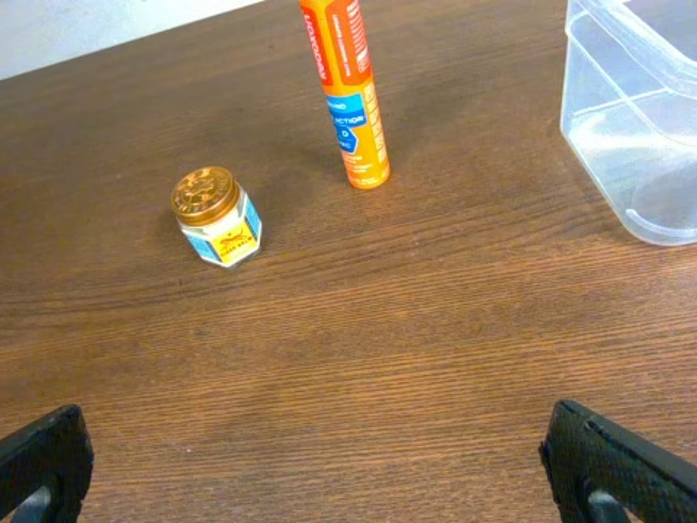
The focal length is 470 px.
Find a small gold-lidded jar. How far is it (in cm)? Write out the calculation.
Pixel: (212, 205)
Endpoints: (192, 173), (241, 259)
Size in pixels = sqrt((241 - 192)**2 + (259 - 173)**2) = 99 px
Real size ~ 5.8 cm
Distance = focal length * real size / size in pixels = 470 * 5.8 / 99 = 27.5 cm
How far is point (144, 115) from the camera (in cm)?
44.6
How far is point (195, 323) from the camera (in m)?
0.28
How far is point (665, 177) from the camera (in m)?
0.20
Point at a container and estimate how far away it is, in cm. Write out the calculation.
Pixel: (344, 86)
Endpoints: (327, 96), (374, 85)
Size in pixels = sqrt((374 - 327)**2 + (96 - 85)**2) = 48 px
Real size ~ 2.6 cm
Distance = focal length * real size / size in pixels = 470 * 2.6 / 48 = 25.5 cm
